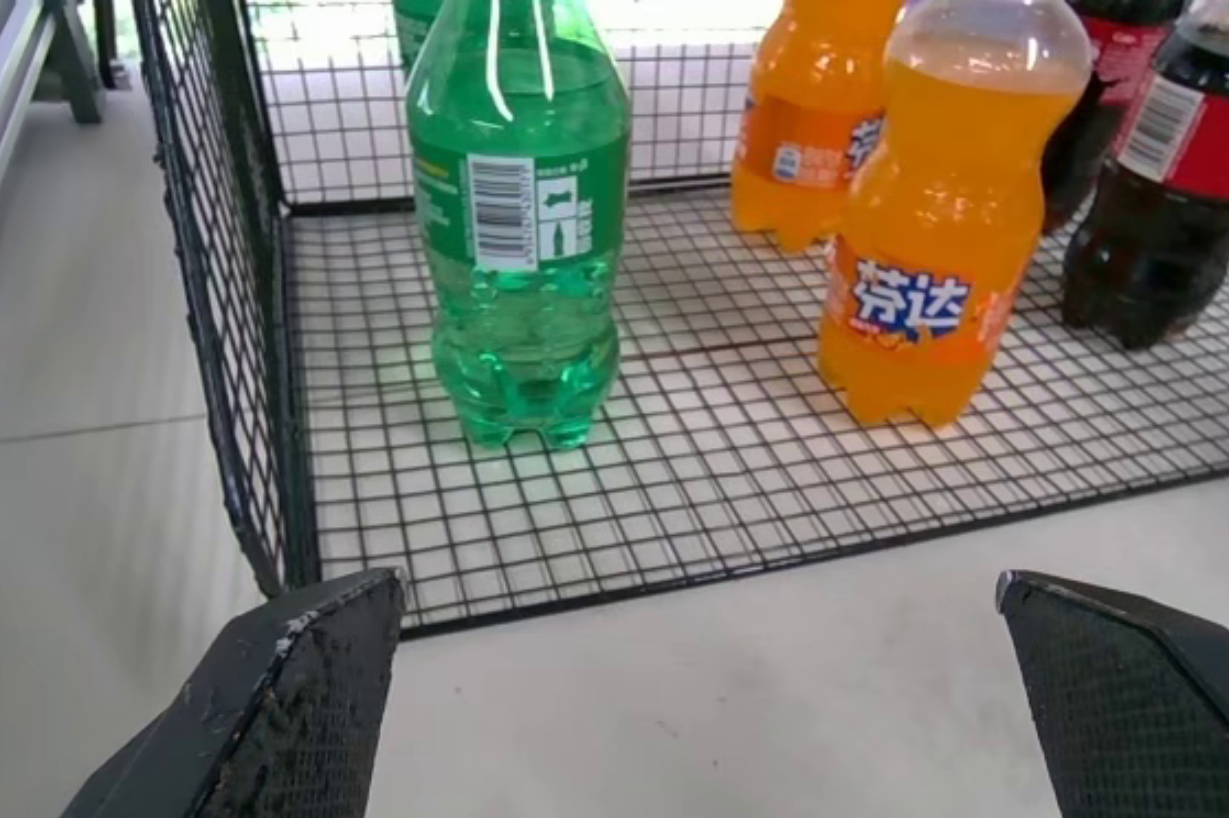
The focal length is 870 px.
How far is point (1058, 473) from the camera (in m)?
0.302
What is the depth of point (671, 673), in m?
0.235
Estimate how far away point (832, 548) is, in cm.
26.9
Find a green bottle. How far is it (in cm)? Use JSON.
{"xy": [519, 104], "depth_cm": 22.2}
